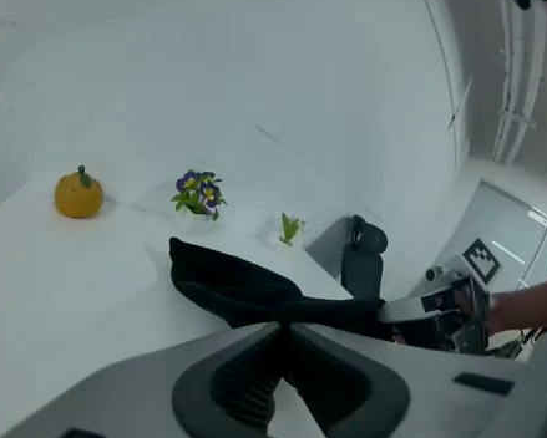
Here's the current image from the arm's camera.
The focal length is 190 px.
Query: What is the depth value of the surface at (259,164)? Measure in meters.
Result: 0.54 m
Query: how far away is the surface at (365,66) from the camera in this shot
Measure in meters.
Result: 0.53 m
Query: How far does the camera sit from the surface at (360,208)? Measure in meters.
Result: 0.91 m
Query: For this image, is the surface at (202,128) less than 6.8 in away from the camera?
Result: no
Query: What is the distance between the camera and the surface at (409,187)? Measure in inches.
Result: 44 in
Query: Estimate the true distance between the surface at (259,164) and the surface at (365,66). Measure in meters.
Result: 0.53 m
